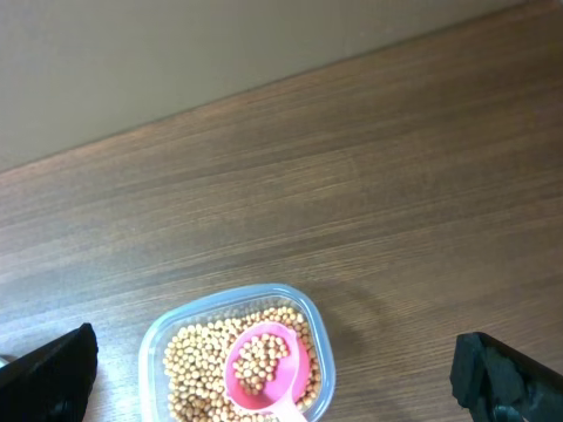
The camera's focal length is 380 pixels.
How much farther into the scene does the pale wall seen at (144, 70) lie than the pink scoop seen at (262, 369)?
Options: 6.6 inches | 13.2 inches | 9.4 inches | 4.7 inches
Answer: 4.7 inches
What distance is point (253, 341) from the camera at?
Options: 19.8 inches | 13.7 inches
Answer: 13.7 inches
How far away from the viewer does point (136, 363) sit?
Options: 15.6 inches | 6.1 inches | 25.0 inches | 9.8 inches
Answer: 15.6 inches
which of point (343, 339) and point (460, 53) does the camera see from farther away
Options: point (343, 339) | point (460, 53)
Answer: point (460, 53)
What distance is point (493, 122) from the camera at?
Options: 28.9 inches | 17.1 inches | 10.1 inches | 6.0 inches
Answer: 17.1 inches
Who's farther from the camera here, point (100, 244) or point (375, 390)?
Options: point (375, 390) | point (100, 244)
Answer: point (100, 244)
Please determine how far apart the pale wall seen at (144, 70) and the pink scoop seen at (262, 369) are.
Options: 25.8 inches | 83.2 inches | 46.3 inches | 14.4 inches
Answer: 14.4 inches
